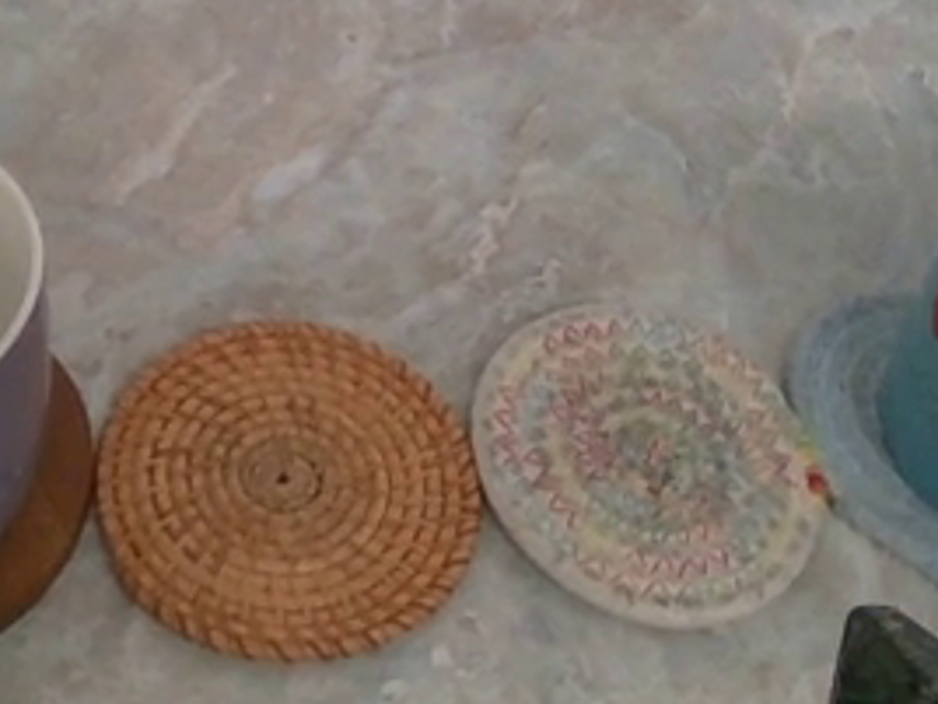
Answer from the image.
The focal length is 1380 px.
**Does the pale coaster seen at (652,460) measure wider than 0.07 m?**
yes

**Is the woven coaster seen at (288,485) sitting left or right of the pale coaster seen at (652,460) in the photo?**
left

